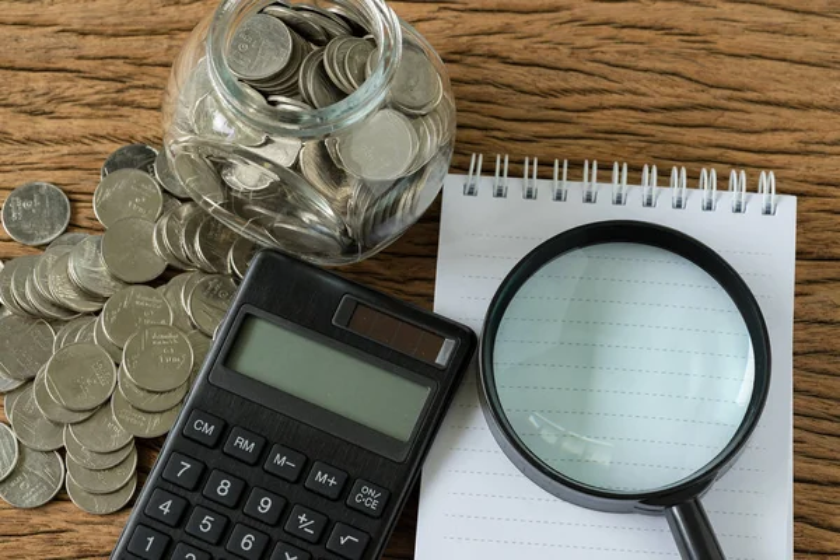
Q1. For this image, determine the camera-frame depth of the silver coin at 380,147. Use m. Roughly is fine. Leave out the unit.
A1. 0.44

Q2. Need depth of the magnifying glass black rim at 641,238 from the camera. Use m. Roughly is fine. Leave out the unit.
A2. 0.47

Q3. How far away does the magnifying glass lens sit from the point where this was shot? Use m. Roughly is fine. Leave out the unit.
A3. 0.47

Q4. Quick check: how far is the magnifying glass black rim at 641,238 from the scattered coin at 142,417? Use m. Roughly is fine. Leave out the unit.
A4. 0.15

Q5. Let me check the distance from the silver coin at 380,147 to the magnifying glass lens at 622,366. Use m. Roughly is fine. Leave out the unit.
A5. 0.09

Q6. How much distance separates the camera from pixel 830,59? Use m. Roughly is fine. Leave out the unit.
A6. 0.50

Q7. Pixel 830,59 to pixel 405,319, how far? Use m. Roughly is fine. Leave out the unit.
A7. 0.16

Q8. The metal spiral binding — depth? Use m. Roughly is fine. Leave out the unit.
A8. 0.49

